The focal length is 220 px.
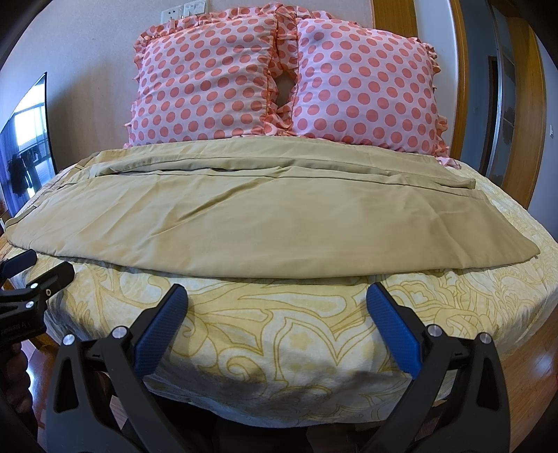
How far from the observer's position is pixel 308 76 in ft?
1.36

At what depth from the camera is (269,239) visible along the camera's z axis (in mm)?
159

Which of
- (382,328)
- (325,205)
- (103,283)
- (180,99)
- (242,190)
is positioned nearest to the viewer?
(382,328)

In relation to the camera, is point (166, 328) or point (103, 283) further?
point (103, 283)

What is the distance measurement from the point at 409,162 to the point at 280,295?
35.7 cm

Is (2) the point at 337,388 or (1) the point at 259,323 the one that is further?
(1) the point at 259,323

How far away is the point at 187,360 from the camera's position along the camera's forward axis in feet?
0.27

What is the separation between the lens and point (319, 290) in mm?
119

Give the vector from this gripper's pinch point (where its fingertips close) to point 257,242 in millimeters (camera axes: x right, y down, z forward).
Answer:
(-17, -26, 28)

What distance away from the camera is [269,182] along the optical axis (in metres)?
0.25

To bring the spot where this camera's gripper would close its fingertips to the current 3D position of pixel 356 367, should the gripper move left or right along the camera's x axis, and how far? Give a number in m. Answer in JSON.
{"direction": "right", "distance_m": 0.035}

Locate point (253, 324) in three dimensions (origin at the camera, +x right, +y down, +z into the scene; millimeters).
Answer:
(-13, 48, 99)

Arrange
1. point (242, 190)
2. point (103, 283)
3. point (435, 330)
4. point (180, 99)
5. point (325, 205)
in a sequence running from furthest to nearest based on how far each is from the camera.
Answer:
1. point (180, 99)
2. point (242, 190)
3. point (325, 205)
4. point (103, 283)
5. point (435, 330)

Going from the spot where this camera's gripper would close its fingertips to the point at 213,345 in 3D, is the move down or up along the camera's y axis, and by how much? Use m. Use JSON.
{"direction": "down", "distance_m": 0.020}

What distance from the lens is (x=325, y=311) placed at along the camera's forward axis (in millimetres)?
106

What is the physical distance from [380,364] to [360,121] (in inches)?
18.02

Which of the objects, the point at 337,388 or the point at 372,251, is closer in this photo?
the point at 337,388

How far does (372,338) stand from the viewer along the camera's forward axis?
0.09 metres

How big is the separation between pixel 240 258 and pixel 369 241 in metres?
0.09

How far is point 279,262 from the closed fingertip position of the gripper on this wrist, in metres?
0.01

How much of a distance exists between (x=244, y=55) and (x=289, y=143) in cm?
31.7

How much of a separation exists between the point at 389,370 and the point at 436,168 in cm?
44.0

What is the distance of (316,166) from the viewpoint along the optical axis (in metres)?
0.28

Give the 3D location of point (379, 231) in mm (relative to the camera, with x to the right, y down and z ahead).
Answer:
(80, 3, 158)

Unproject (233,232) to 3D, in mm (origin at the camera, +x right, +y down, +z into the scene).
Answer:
(-35, 4, 166)

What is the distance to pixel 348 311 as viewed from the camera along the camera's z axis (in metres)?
0.10

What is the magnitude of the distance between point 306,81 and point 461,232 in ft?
1.52
